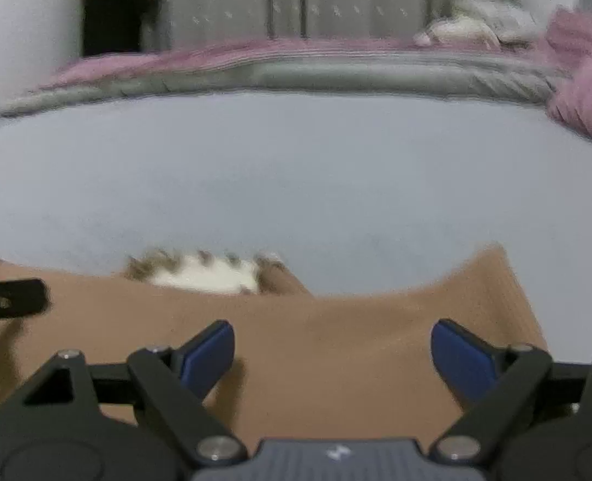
Find which of the point at column 333, row 221 and the point at column 352, row 44 lies farther from the camera. Reply in plain English.
Answer:
Between the point at column 333, row 221 and the point at column 352, row 44, the object deeper in the scene is the point at column 352, row 44.
Work out how far the point at column 591, row 201 is from the camera's viewpoint. A rough figure will do. Reply in plain English.
Answer:
The point at column 591, row 201 sits 32 centimeters from the camera.
Does the point at column 43, row 129 lie farther from the camera than the point at column 96, row 32?
Answer:
nope
The point at column 352, row 44 to the point at column 551, row 146, how far? A rough figure will do. Reply in plain English.
Answer:
The estimated distance from the point at column 551, row 146 to the point at column 352, row 44 is 60 centimeters.
How far does the camera sit from the point at column 551, row 146? A rough figure will do. Reply in plain English.
Answer:
The camera's distance to the point at column 551, row 146 comes out to 48 centimeters.
Compute the depth of the point at column 75, row 65 in camera coordinates. A rough figure will do. Reply in plain English.
Answer:
The distance from the camera to the point at column 75, row 65 is 130 centimeters.
How far are the point at column 43, row 129 and the point at column 96, row 32 from each other? A rough figure will do. Reply in plain English.
Answer:
The point at column 96, row 32 lies at a distance from the point at column 43, row 129 of about 170 centimeters.
Now find how far the point at column 591, row 201 is from the point at column 75, row 65. A rough figure will do. Reply in plain English.
Answer:
From the point at column 75, row 65 to the point at column 591, row 201 it is 165 centimeters.
